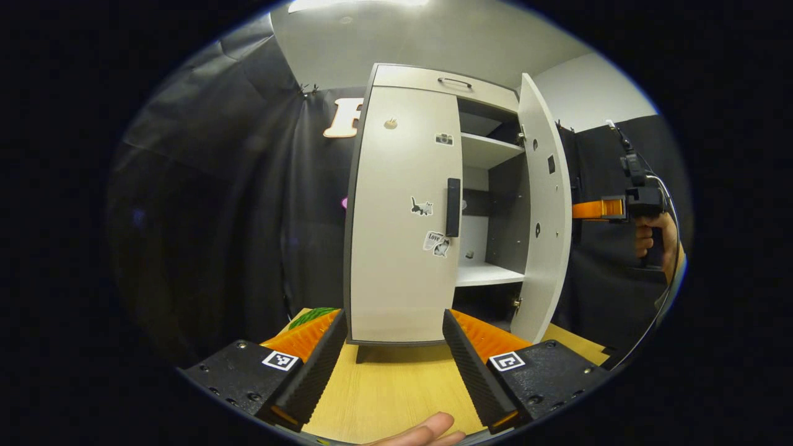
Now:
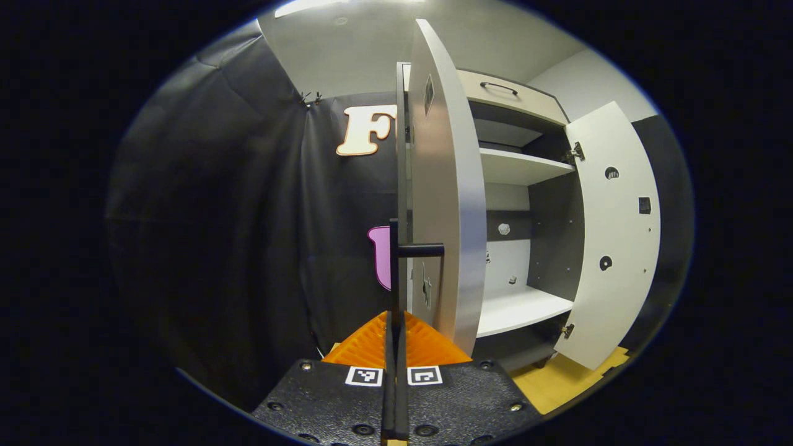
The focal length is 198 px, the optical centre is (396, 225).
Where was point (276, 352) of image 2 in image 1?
[248, 304]
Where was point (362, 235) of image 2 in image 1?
[337, 204]
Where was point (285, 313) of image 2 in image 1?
[263, 269]
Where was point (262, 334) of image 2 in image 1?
[238, 283]
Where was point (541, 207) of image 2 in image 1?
[497, 188]
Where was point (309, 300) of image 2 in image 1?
[285, 262]
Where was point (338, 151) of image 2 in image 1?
[325, 133]
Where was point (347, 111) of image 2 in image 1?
[337, 102]
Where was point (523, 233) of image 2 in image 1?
[482, 211]
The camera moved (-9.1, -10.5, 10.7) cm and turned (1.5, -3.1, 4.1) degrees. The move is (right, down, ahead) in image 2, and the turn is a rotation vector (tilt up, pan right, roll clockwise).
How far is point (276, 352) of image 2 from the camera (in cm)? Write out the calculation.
In image 1: (248, 304)
Lens distortion: too large to triangulate
Estimated depth: about 45.3 cm
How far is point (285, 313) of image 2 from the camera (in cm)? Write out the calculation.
In image 1: (263, 269)
Lens distortion: too large to triangulate
Estimated depth: about 58.1 cm
